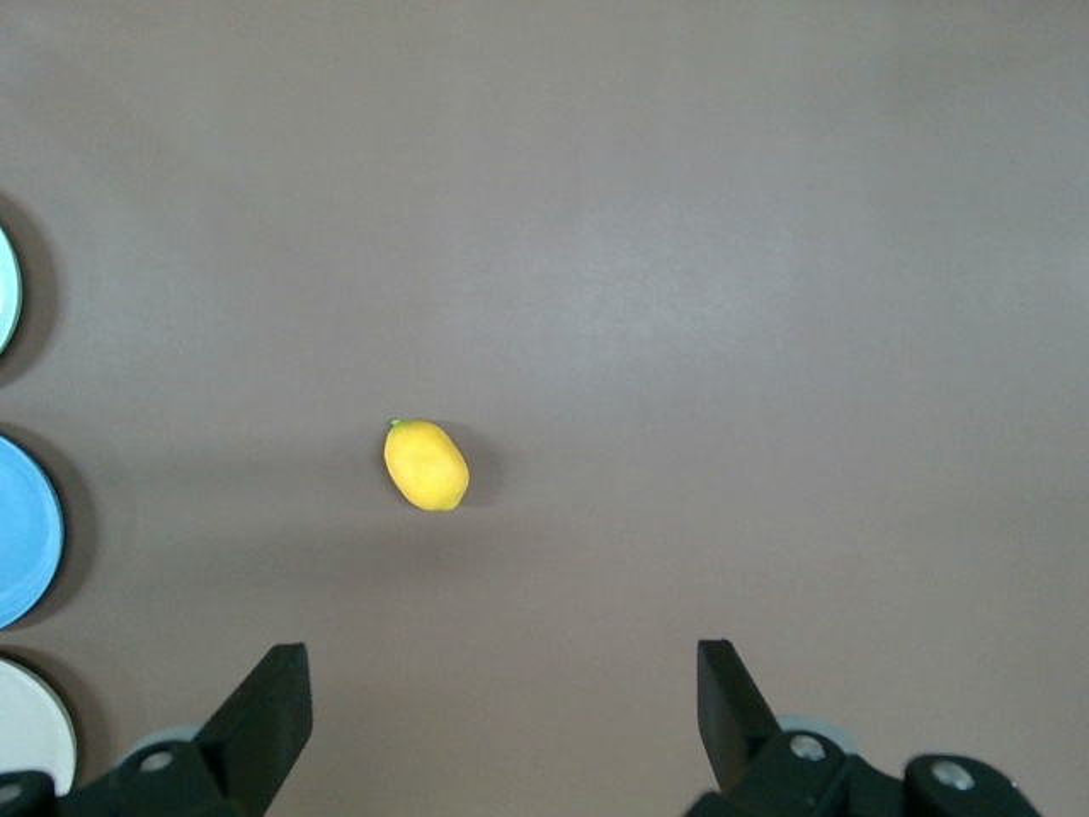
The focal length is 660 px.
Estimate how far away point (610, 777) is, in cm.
64.2
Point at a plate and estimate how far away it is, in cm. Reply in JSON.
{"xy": [31, 526], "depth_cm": 59.4}
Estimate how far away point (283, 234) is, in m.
0.592
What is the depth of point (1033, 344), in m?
0.617
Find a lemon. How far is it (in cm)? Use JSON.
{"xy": [426, 463], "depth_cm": 55.0}
